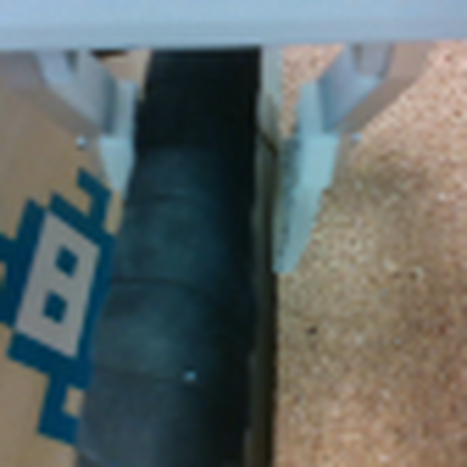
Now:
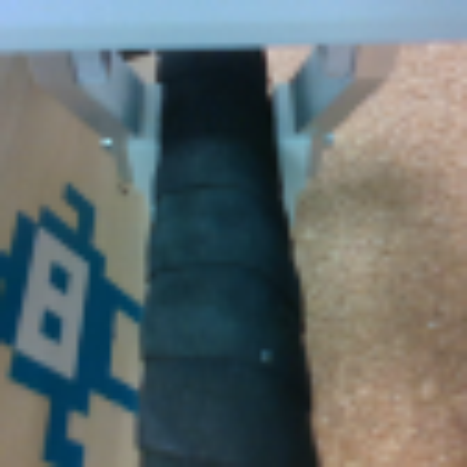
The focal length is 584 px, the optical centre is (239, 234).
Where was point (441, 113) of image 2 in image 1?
out of view
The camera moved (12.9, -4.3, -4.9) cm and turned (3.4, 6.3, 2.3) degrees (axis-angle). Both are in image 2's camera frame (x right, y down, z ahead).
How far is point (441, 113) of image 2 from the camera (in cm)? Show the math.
Match in image 1: out of view, so can't triangulate
Estimated depth ≈ 28.6 cm
